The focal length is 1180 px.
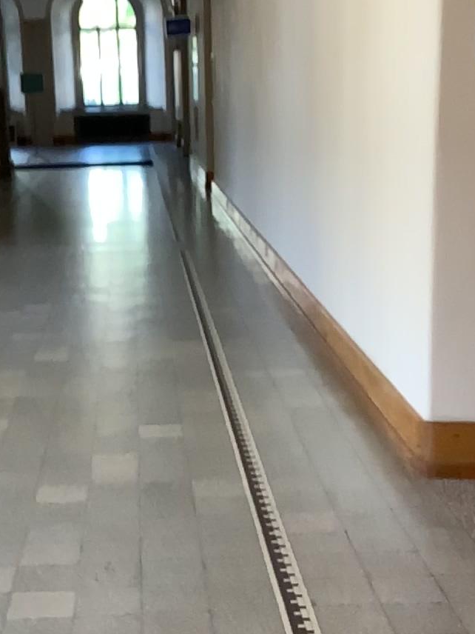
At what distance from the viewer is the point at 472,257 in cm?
444

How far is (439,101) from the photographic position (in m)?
4.33

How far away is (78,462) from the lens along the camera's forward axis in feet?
15.6

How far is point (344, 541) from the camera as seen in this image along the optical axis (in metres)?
3.94

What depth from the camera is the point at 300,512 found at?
4.19m

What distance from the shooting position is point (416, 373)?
4.63 meters

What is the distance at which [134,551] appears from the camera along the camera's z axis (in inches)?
152
